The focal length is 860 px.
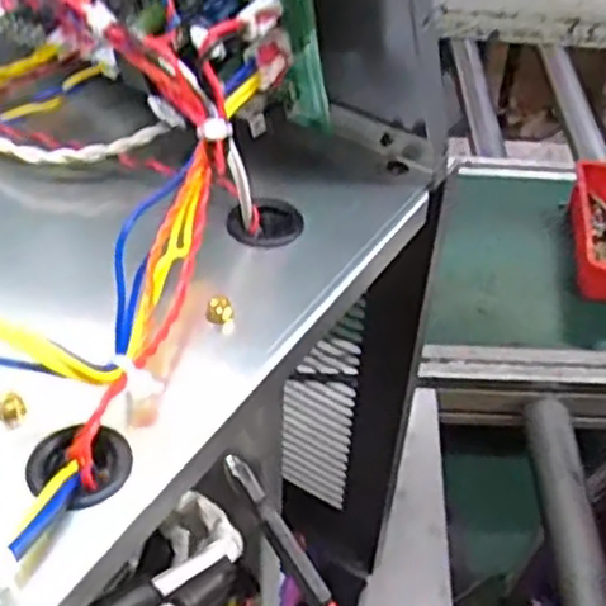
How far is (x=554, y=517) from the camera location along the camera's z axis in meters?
0.77

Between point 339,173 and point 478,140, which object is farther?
point 478,140

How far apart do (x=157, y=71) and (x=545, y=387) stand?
2.172 ft

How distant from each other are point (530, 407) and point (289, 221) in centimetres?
56.6

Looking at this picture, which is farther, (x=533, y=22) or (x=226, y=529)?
(x=533, y=22)

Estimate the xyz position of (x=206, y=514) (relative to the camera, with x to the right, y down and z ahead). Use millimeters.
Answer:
(-39, 86, 353)

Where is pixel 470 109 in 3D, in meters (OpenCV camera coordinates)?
(0.253, -0.290, 1.271)

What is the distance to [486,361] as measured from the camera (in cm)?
88.0

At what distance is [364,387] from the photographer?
523 mm

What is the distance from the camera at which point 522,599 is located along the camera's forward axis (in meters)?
1.45

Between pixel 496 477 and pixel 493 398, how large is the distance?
56.3 centimetres

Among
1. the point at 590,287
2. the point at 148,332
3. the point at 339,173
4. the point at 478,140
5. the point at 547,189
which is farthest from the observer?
the point at 478,140

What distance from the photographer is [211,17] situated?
0.31 meters

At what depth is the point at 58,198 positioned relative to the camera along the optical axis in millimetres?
371

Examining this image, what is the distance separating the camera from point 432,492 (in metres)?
0.76

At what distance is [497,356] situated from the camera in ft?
2.89

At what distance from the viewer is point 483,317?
3.081 feet

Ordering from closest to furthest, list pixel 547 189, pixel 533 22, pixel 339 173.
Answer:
pixel 339 173 < pixel 533 22 < pixel 547 189

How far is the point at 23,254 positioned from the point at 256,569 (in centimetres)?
19.5

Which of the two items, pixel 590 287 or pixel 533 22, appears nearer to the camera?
pixel 533 22

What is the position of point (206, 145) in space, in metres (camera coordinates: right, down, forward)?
(-0.034, -0.056, 0.310)

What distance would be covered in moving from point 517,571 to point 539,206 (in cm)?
68.6

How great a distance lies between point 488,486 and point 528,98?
0.87 meters
